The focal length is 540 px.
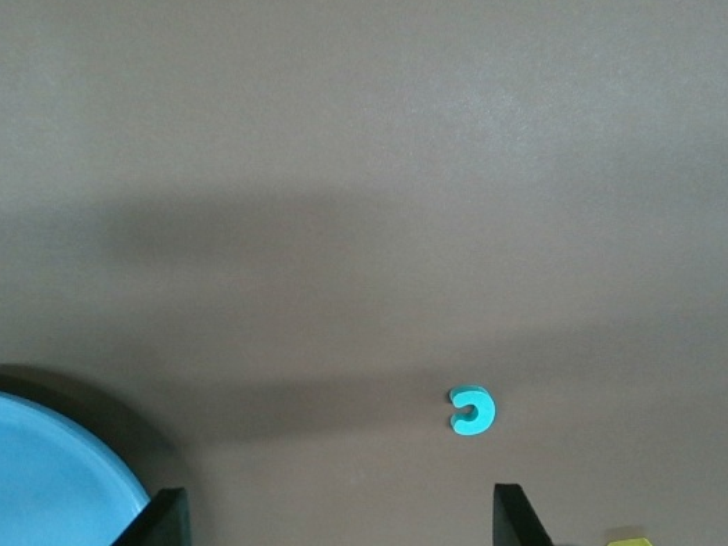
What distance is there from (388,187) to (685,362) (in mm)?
181

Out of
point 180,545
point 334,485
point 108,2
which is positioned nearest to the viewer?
point 180,545

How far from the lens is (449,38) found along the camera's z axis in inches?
9.43

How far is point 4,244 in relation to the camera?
249 millimetres

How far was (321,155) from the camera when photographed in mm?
248

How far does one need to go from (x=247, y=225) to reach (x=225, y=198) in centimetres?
1.5

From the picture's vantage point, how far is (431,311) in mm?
264

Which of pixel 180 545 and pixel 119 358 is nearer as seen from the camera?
pixel 180 545

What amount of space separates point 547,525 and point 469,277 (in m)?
0.150

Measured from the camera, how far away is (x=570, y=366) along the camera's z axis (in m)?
0.272

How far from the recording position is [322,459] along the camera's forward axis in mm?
276

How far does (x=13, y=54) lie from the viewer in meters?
0.234

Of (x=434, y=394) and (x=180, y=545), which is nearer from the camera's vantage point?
(x=180, y=545)

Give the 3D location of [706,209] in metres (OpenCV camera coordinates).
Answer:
(0.168, -0.031, 0.259)

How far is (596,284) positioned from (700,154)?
0.078 m

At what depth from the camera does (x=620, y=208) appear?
0.257 meters

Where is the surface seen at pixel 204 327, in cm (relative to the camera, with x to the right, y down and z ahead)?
(-7.7, 2.7, 26.1)
